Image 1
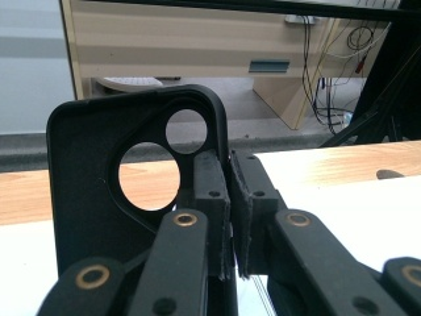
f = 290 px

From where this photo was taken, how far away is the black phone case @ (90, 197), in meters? 0.153 meters
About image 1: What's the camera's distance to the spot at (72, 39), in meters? 1.091 meters
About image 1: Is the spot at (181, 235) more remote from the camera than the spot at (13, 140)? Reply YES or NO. NO
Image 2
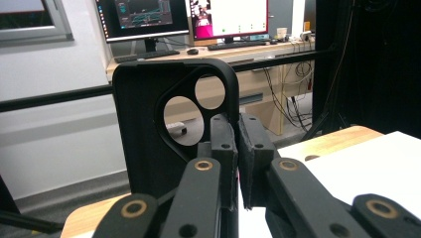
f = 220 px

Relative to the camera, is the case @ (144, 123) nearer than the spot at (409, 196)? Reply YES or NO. YES
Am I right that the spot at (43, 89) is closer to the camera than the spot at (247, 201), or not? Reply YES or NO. NO
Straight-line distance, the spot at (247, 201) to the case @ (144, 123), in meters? 0.099 meters
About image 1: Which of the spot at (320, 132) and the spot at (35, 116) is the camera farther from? the spot at (320, 132)
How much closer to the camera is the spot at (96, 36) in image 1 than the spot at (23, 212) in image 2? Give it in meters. 0.194 meters
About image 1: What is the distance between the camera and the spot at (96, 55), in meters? 1.166 meters
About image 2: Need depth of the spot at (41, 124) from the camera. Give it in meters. 1.196 meters
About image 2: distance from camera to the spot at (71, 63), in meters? 1.131 meters
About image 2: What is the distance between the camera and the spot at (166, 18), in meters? 1.580 meters
